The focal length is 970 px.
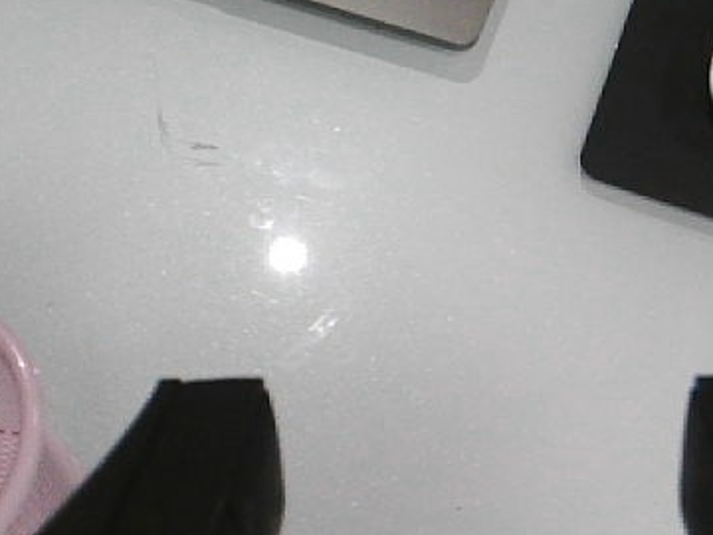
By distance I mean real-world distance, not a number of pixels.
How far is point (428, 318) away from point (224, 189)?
3.98 inches

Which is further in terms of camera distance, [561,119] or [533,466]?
[561,119]

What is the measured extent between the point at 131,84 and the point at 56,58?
3.6cm

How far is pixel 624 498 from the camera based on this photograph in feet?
1.135

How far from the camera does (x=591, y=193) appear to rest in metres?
0.410

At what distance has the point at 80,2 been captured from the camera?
45.7 centimetres

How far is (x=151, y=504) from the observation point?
0.094m

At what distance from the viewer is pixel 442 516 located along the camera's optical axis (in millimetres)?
343

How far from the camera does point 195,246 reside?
39.4 cm

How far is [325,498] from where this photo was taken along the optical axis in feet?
1.137

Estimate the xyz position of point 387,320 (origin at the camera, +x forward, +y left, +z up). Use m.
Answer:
(0.379, -0.012, -0.020)

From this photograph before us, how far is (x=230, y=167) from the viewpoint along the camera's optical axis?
413 millimetres

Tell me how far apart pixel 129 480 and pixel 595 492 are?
10.90 inches

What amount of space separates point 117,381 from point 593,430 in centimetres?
17.3

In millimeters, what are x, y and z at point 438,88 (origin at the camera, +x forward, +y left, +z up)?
(436, -37, 81)

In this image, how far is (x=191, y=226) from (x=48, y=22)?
0.425 ft

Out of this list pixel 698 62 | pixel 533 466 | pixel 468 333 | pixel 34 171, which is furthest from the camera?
pixel 698 62

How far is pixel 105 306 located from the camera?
0.381 metres

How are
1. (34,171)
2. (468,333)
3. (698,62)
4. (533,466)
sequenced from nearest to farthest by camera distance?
(533,466)
(468,333)
(34,171)
(698,62)

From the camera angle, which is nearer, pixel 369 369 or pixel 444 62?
pixel 369 369

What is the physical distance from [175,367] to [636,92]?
0.235 metres

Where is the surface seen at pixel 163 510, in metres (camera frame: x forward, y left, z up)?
(0.094, 0.017, -0.022)

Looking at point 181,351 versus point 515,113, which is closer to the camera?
point 181,351
